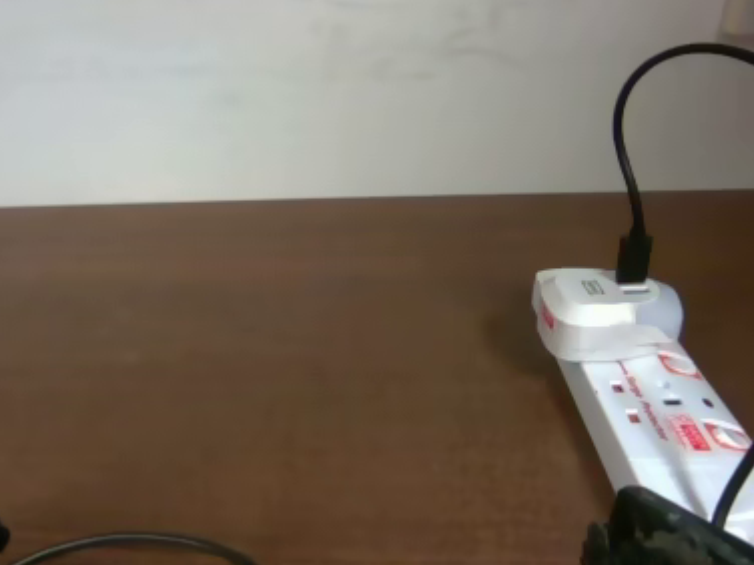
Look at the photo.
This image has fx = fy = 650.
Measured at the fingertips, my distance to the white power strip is 27.2cm.
